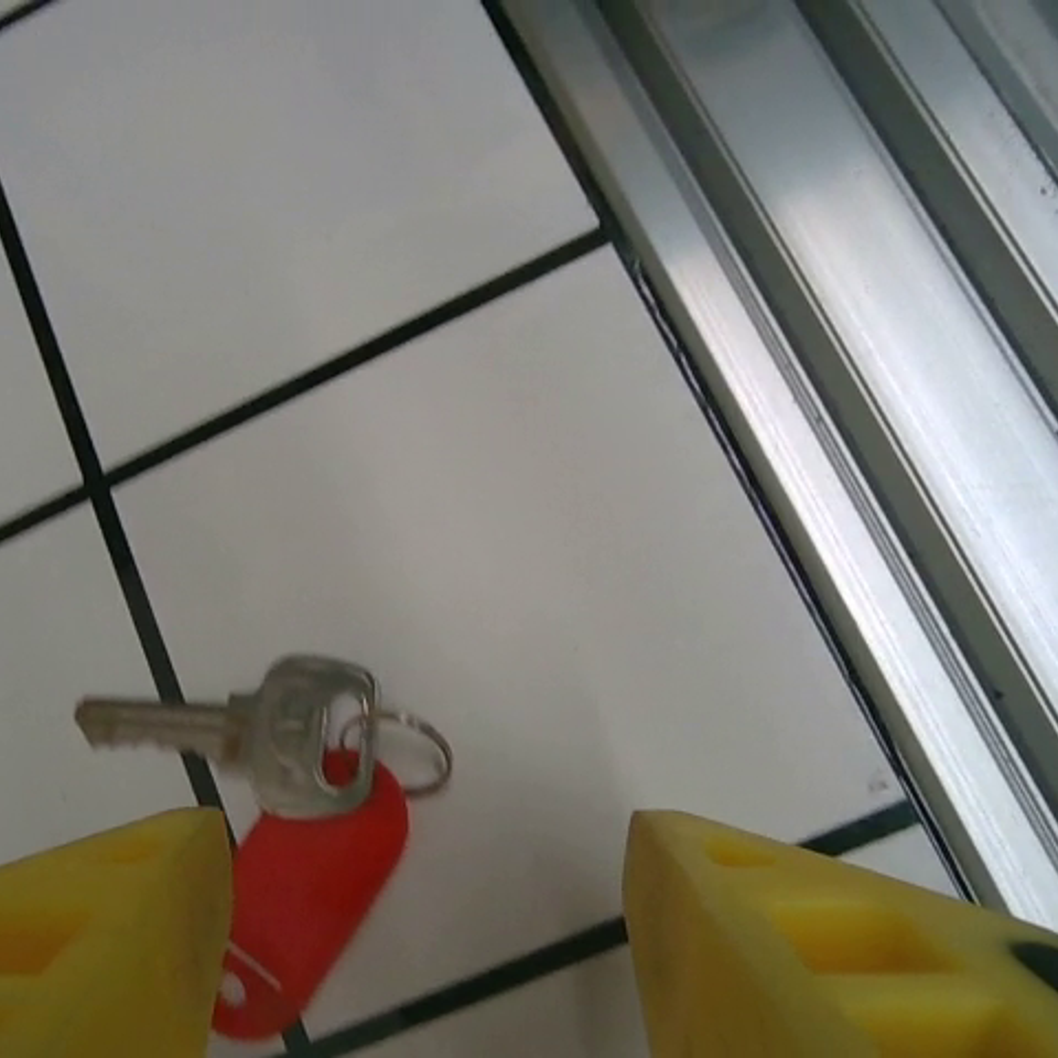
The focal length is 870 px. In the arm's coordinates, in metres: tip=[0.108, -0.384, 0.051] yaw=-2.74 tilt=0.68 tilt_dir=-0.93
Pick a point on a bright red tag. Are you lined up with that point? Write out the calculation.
Bright red tag: pixel (309, 876)
Where the gripper would land if lowered straight down: (476, 809)
Gap right in the picture ≈ -0.026 m
Gap up in the picture ≈ -0.010 m
Picture right, in the arm's axes = (cos(yaw), sin(yaw)) = (cos(-2.74), sin(-2.74)) = (-0.920, -0.391)
Picture up, in the arm's axes = (-sin(yaw), cos(yaw)) = (0.391, -0.920)
Move = gap right × picture right + gap up × picture up = -0.026 × (-0.920, -0.391) + (-0.010) × (0.391, -0.920) = (0.020, 0.019) m
New position = tip + move = (0.108, -0.384) + (0.020, 0.019) = (0.128, -0.365) m
Length of the move = √(0.020² + 0.019²) = 0.028 m
Lined up (within 0.02 m)? 0.028 ≥ 0.02, so no
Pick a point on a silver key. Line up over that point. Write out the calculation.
Silver key: pixel (270, 732)
Where the gripper would land if lowered straight down: (476, 809)
Gap right in the picture ≈ -0.033 m
Gap up in the picture ≈ 0.012 m
Picture right, in the arm's axes = (cos(yaw), sin(yaw)) = (cos(-2.74), sin(-2.74)) = (-0.920, -0.391)
Picture up, in the arm's axes = (-sin(yaw), cos(yaw)) = (0.391, -0.920)
Move = gap right × picture right + gap up × picture up = -0.033 × (-0.920, -0.391) + 0.012 × (0.391, -0.920) = (0.035, 0.002) m
New position = tip + move = (0.108, -0.384) + (0.035, 0.002) = (0.143, -0.382) m
Length of the move = √(0.035² + 0.002²) = 0.035 m
Lined up to begin with (within 0.02 m)? 0.035 ≥ 0.02, so no
